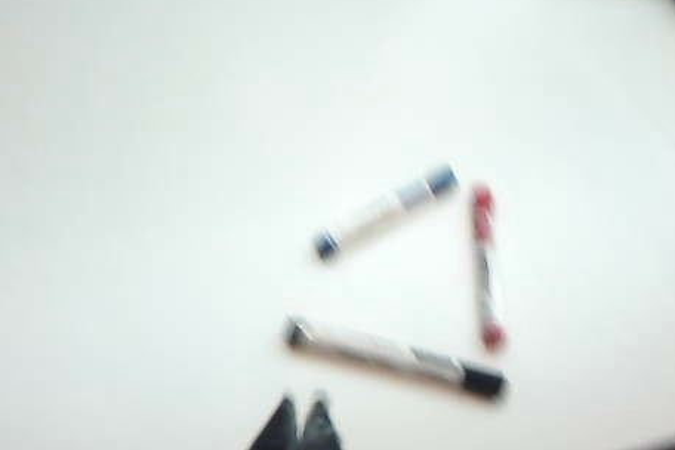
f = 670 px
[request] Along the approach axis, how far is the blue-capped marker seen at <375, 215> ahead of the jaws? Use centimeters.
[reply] Around 36.4 centimeters forward.
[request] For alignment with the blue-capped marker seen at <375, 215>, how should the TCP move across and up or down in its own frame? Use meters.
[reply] Move 0.012 meters to the right and 0.209 meters down.
